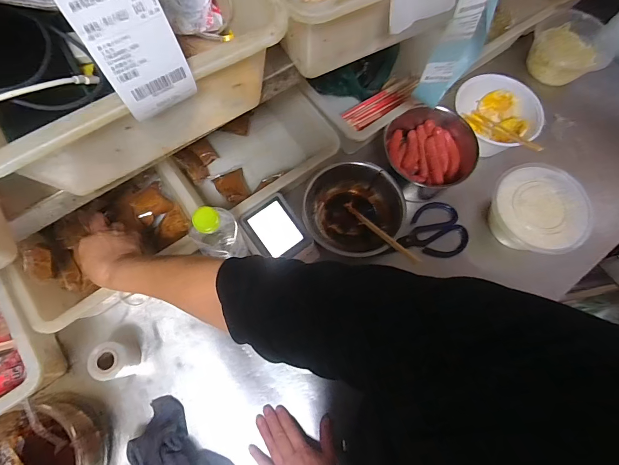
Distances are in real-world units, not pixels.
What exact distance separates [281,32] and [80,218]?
44.8cm

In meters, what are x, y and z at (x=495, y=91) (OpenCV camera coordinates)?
(0.377, -0.287, 0.703)

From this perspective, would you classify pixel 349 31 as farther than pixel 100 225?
No

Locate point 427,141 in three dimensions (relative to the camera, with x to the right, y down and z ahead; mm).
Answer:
(232, -180, 681)

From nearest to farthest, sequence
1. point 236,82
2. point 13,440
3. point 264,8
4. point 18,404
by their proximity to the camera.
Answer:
1. point 264,8
2. point 236,82
3. point 18,404
4. point 13,440

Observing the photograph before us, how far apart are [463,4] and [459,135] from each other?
324 millimetres

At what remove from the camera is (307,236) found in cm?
57.7

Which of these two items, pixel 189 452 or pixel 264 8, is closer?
pixel 264 8

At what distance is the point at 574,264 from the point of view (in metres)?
0.758

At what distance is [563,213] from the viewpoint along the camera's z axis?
0.618 m

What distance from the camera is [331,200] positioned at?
2.245 feet

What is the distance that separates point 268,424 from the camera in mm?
544

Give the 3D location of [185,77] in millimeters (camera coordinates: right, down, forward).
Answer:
(-97, -121, 266)

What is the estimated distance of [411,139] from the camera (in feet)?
2.307

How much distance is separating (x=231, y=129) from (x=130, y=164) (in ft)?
1.308

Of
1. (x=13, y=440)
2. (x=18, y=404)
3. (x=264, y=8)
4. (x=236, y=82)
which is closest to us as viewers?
(x=264, y=8)

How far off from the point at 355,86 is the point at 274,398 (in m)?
0.607

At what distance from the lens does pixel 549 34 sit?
0.763 meters

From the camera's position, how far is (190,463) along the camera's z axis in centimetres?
50.3

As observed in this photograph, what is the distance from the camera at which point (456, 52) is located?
16.90 inches

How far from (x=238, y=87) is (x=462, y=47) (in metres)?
0.288

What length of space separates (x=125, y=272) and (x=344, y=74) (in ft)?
1.792

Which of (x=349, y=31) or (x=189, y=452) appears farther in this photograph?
(x=189, y=452)
